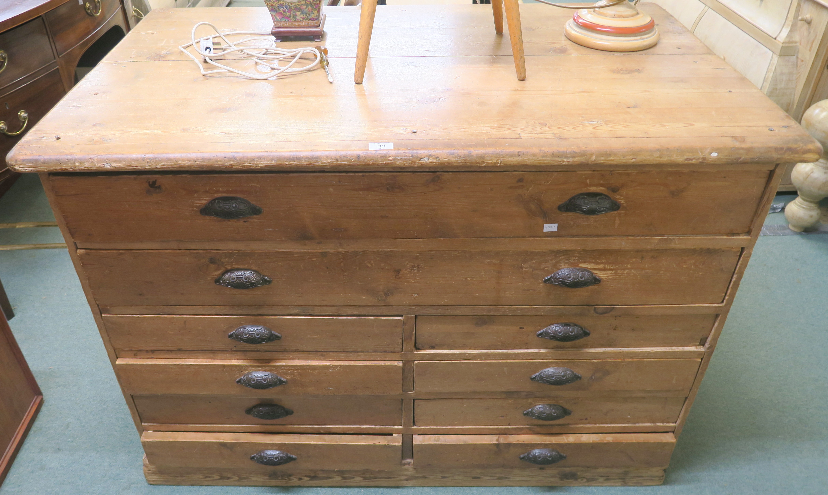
Prompt: what length is the ornate embossed handle at [230, 208]
Measure in metres.
Response: Roughly 0.10 m.

Prompt: How much does the full width drawer at [402, 205] measure along its longest side in metres?
Response: Roughly 1.15 m.

Prompt: Which is physically bigger? the plinth base of chest at [401, 475] or the dark metal drawer pull at [589, 204]
Response: The plinth base of chest.

Prompt: Who's farther from the camera here, the full width drawer at [402, 205] or the plinth base of chest at [401, 475]?
Response: The plinth base of chest.

